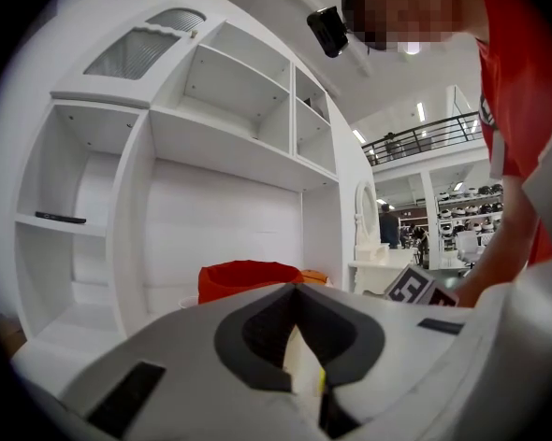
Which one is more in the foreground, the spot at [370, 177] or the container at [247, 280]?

The container at [247, 280]

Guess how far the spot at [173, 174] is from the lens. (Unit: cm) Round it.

40 cm

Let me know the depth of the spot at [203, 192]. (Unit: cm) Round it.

46 cm

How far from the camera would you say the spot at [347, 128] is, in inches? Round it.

51 in

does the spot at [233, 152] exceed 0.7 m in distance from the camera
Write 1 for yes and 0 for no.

0

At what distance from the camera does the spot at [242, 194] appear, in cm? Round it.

55 cm

